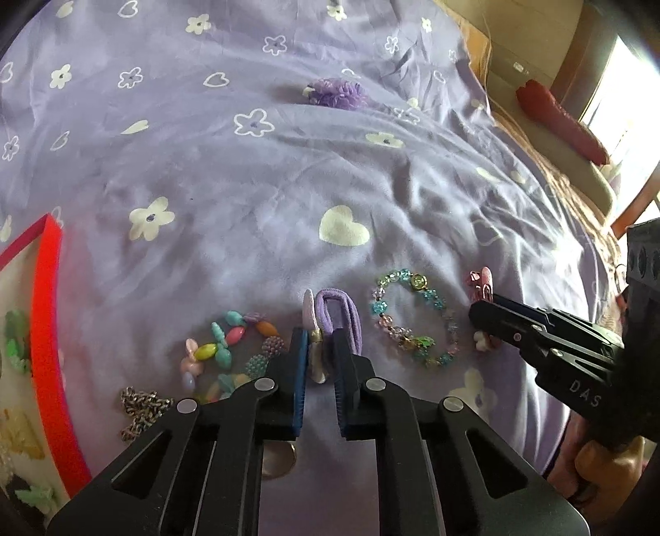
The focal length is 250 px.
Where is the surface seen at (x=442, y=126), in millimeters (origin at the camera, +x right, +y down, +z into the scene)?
(212, -247, 346)

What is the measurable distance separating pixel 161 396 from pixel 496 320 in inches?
7.72

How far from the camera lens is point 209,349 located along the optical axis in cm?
12.0

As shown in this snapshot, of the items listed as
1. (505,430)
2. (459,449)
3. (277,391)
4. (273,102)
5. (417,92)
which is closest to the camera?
(459,449)

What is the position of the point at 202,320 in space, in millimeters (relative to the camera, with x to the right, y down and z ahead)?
(-65, 28, 131)

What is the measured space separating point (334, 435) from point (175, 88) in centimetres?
41.6

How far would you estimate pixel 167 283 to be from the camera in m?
0.139

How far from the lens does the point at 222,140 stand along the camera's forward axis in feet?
0.678

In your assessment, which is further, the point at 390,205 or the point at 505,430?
the point at 390,205

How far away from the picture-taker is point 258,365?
0.120m

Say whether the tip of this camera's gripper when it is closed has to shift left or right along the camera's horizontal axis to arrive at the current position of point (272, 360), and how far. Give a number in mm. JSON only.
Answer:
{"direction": "left", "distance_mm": 18}

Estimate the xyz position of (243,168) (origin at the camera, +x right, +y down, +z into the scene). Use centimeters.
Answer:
(-6.1, -8.5, 19.3)

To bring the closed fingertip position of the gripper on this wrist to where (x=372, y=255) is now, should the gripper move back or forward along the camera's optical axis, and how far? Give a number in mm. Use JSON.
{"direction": "forward", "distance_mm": 41}

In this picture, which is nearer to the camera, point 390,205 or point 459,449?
point 459,449

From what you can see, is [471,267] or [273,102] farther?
[273,102]

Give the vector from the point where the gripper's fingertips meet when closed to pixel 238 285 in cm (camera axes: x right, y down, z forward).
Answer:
(-4.7, -2.7, 1.6)

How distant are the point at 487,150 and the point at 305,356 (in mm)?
557

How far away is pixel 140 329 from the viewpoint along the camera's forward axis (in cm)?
12.2

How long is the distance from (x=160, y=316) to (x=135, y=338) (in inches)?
0.87

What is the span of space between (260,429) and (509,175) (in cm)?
56.7

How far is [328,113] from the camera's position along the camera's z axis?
0.845 ft

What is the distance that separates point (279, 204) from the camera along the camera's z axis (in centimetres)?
18.0

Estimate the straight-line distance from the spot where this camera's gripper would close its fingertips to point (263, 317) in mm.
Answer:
32

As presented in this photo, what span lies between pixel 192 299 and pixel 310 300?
71 millimetres

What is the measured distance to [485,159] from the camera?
0.295m

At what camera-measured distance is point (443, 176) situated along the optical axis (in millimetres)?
230

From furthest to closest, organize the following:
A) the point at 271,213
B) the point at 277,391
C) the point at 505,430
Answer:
the point at 271,213, the point at 505,430, the point at 277,391
